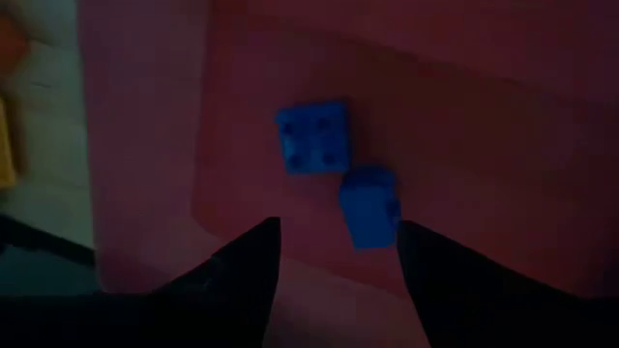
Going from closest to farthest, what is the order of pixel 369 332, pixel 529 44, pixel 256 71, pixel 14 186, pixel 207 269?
1. pixel 207 269
2. pixel 529 44
3. pixel 256 71
4. pixel 369 332
5. pixel 14 186

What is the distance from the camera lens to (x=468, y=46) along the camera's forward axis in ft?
0.467

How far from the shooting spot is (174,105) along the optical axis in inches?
7.31

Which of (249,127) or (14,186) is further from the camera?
(14,186)

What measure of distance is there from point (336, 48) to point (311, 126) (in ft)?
0.137

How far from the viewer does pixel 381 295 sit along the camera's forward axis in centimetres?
20.3

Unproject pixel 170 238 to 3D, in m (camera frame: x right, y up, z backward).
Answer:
(-0.103, -0.045, -0.228)

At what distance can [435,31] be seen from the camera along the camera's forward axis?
0.143 metres

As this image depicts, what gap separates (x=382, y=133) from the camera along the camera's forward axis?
166mm

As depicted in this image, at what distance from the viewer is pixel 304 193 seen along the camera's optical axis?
0.621 feet

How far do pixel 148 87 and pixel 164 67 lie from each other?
0.018 metres

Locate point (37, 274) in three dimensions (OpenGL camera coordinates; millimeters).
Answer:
(-248, -88, -281)

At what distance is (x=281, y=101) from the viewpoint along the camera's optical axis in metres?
0.171

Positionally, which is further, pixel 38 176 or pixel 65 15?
pixel 38 176

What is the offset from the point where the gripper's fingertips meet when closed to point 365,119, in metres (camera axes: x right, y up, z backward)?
(0.017, 0.048, -0.056)

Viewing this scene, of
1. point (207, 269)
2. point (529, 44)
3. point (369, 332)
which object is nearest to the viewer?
point (207, 269)

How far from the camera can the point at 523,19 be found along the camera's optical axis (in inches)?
5.28

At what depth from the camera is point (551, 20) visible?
132 mm

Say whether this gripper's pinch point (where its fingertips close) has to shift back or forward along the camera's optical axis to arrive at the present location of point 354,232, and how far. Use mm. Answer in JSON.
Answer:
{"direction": "forward", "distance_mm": 47}

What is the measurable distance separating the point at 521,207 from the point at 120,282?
294mm

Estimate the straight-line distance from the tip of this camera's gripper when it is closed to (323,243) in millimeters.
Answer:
93

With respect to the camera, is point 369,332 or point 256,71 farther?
point 369,332

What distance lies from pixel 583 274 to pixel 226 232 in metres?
0.210

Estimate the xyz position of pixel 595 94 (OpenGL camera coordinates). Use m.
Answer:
(0.125, 0.036, -0.139)

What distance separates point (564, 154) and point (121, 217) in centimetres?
27.7

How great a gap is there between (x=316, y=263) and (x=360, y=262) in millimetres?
29

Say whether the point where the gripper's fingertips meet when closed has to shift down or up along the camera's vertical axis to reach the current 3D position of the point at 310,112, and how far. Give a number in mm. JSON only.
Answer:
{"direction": "up", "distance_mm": 48}
